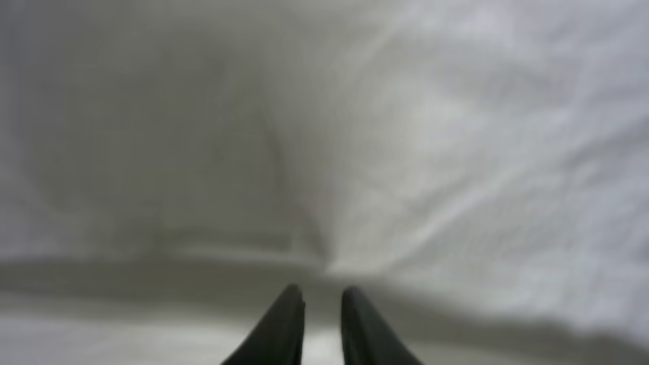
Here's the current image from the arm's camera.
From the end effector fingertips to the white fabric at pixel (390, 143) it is five centimetres.
